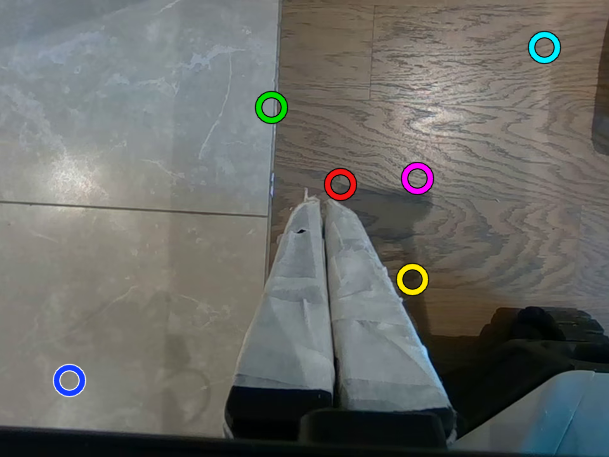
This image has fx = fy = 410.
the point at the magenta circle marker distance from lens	58 centimetres.
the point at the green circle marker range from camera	57 centimetres.
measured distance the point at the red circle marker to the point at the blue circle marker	50 centimetres.
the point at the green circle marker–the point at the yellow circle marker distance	31 centimetres.
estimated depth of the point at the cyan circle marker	57 centimetres.
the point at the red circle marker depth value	58 centimetres.
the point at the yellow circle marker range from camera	59 centimetres.
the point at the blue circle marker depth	59 centimetres.
